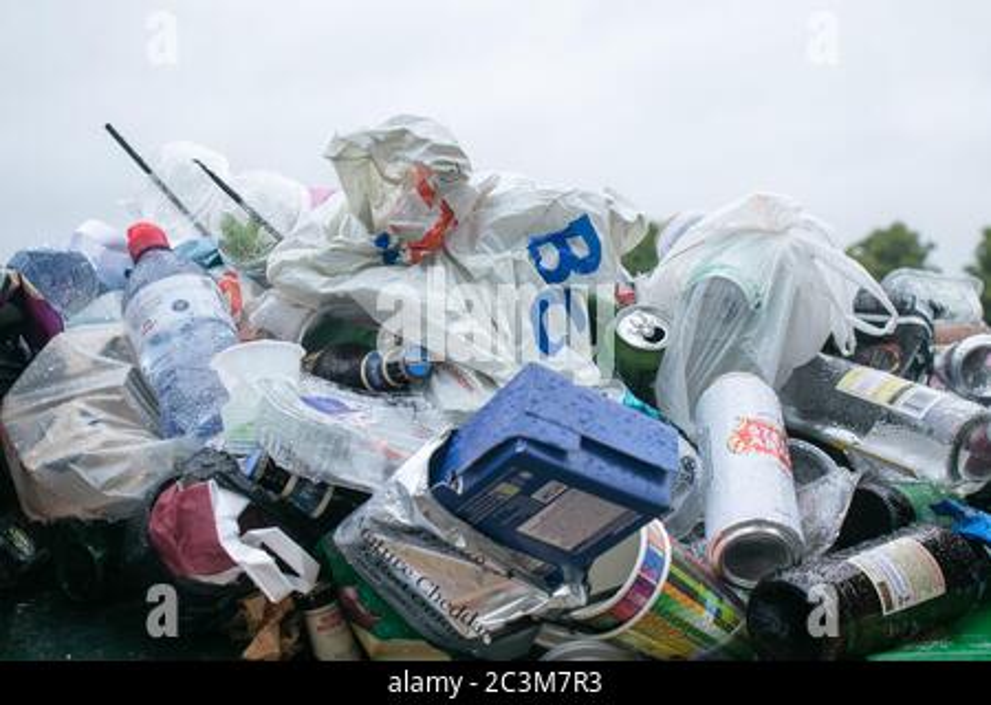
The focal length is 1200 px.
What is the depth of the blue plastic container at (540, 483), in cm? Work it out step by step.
Edge pixels: (460, 424), (660, 516)
Physical size ≈ 28.9 cm
Size in pixels = √((660 - 460)² + (516 - 424)²) = 220 px
Depth = focal length · physical size / size in pixels = 1200 · 28.9 / 220 = 157.6 cm
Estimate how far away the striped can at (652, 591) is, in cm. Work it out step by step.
Edge pixels: (571, 614), (743, 614)
Physical size ≈ 24.7 cm
Size in pixels = 743 - 571 = 172 px
Depth = focal length · physical size / size in pixels = 1200 · 24.7 / 172 = 172.3 cm
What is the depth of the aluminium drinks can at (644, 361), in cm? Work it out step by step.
Edge pixels: (648, 306), (635, 395)
Physical size ≈ 18.8 cm
Size in pixels = √((648 - 635)² + (395 - 306)²) = 90 px
Depth = focal length · physical size / size in pixels = 1200 · 18.8 / 90 = 250.7 cm
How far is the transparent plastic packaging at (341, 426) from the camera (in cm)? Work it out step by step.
Edge pixels: (263, 392), (447, 428)
Physical size ≈ 29.6 cm
Size in pixels = √((447 - 263)² + (428 - 392)²) = 187 px
Depth = focal length · physical size / size in pixels = 1200 · 29.6 / 187 = 189.9 cm
